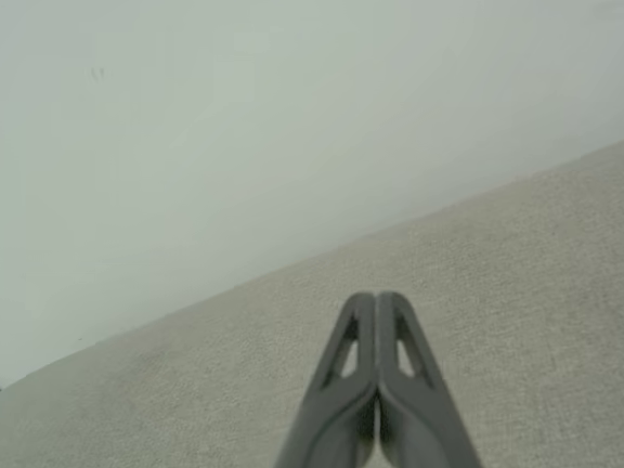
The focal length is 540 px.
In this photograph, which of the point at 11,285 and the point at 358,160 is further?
the point at 11,285

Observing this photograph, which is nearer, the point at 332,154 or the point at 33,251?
the point at 332,154

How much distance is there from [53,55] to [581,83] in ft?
2.069

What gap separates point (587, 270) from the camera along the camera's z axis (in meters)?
0.307

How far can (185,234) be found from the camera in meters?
0.799

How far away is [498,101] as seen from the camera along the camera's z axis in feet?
1.988

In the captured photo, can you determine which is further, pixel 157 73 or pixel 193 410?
pixel 157 73

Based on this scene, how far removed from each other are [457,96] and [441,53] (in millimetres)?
52

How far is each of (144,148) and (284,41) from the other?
0.245m

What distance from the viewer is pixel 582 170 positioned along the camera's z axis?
0.422m

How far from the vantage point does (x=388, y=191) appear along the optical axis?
27.23 inches

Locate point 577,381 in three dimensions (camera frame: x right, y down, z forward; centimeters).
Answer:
(13.3, 7.4, 24.8)

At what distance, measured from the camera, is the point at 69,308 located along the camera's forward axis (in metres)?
0.940

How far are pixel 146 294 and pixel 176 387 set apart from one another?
1.481 ft

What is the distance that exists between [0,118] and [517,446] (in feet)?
2.555

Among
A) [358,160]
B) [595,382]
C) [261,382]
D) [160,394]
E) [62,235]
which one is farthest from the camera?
[62,235]

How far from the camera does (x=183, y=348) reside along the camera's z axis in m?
0.518

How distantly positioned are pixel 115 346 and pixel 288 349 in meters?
0.334

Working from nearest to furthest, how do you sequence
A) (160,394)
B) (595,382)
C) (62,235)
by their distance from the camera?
1. (595,382)
2. (160,394)
3. (62,235)

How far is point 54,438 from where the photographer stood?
0.504m

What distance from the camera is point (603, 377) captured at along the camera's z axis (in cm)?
24.2

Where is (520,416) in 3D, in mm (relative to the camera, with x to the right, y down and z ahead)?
(103, 90, 248)

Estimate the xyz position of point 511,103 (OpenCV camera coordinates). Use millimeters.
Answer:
(231, -152, 604)
